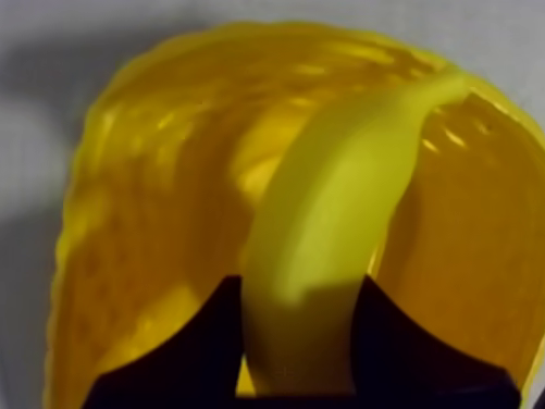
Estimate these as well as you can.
Is the basket at 488,250 nearer to the camera than point 57,220, or the other way round?
The basket at 488,250

how far apart the basket at 488,250 and point 484,260
0.6 centimetres

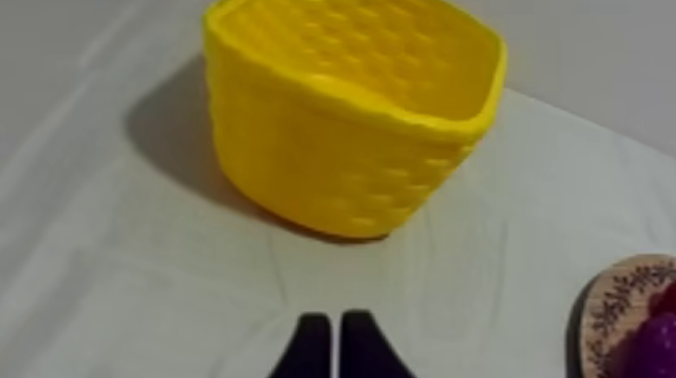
Is the board at 600,317 nearer to the camera than point 589,223, or the other way round?
The board at 600,317

how far apart the board at 600,317 and point 589,206
16.5 centimetres

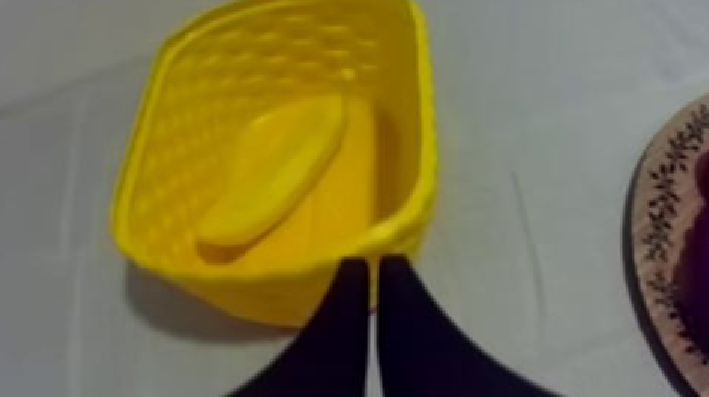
Is the yellow banana at 272,169 nearer to the camera than the yellow basket at 295,284, or the other way round?
The yellow basket

how far apart the yellow basket at 295,284 and the yellow banana at 272,169
16.1 centimetres

